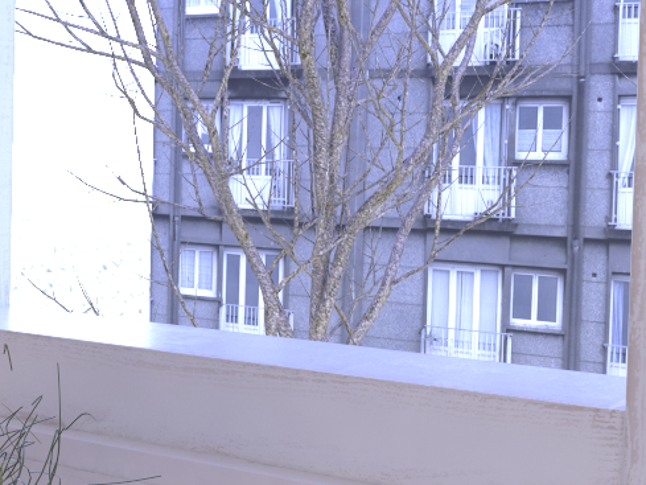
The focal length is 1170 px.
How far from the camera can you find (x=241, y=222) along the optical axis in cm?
311

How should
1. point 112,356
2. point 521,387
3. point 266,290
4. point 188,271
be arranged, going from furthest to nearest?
point 188,271 > point 266,290 > point 112,356 > point 521,387

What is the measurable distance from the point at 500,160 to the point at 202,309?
171 centimetres

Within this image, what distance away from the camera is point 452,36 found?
4.86 m

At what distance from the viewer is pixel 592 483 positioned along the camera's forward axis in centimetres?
109

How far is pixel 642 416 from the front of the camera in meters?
1.05

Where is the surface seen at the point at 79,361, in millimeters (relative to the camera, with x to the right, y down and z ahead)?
(-292, 143, 1455)

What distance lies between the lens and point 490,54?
187 inches

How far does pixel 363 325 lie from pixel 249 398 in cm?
216

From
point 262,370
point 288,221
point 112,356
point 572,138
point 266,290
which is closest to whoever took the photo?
point 262,370

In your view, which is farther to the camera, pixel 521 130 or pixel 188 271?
pixel 188 271

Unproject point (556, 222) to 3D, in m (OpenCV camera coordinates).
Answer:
(0.93, -0.08, 4.62)

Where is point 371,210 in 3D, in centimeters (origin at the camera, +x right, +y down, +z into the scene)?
(13, -9, 320)

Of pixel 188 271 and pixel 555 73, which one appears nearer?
pixel 555 73

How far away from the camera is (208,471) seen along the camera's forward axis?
1301 millimetres

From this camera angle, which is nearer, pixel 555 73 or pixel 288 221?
pixel 555 73

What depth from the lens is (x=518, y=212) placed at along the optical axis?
15.5ft

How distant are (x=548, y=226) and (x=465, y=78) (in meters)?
0.72

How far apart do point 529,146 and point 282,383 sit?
3.54m

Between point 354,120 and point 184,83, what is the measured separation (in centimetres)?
233

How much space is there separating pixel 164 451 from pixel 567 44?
140 inches

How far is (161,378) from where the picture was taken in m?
1.38

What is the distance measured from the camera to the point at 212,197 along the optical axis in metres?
5.61
